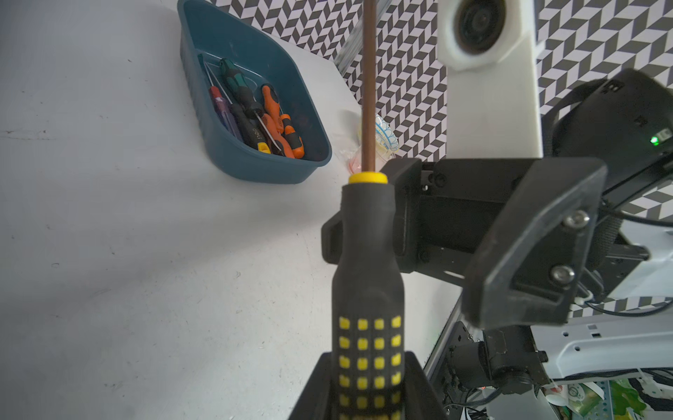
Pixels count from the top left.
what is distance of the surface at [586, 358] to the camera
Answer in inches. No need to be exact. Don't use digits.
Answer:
Twelve inches.
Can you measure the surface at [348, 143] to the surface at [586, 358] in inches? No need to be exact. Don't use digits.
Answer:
Twenty inches.
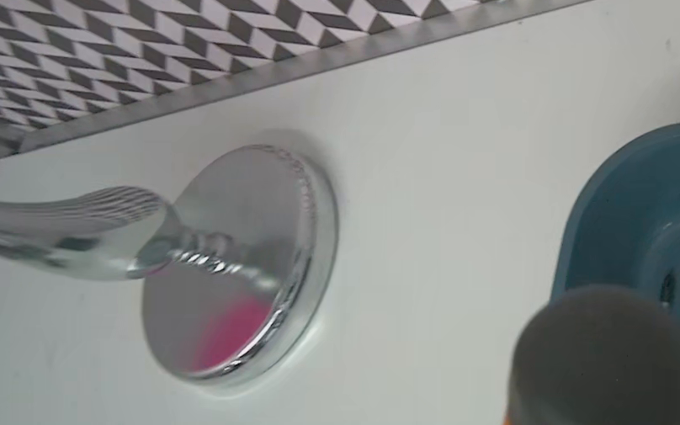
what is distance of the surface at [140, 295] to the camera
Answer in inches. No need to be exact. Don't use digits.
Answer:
Twenty inches.
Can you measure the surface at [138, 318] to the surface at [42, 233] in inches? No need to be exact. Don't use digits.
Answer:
Seven inches.
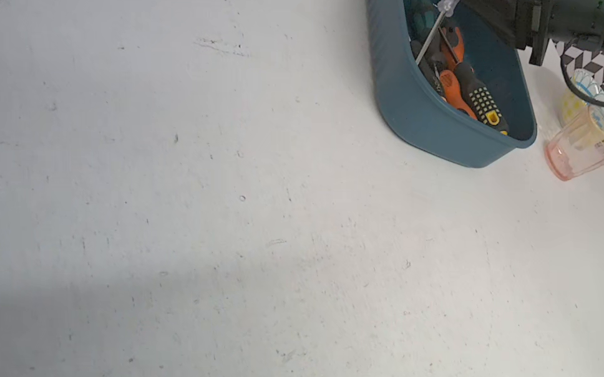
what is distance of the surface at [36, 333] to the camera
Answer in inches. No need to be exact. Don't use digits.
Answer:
Nine inches.
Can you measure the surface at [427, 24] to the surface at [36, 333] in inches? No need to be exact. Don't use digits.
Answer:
Fifteen inches.
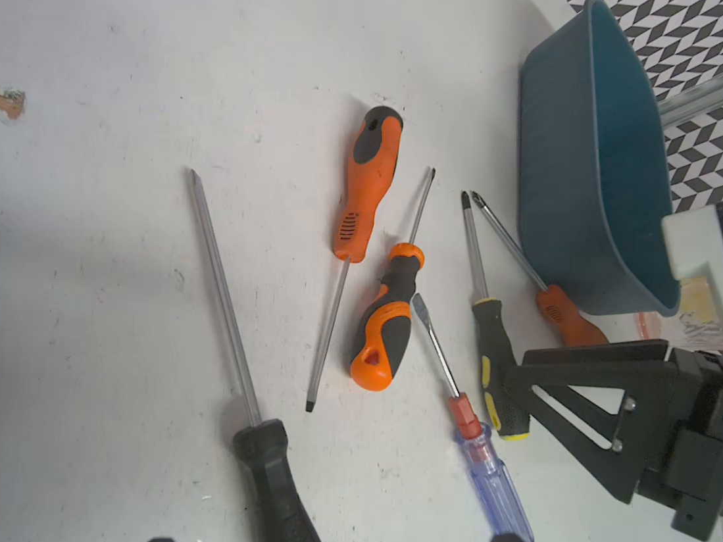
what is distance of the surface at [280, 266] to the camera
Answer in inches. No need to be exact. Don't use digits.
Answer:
Eight inches.
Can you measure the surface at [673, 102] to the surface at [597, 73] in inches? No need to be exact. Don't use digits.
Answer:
Seventeen inches.
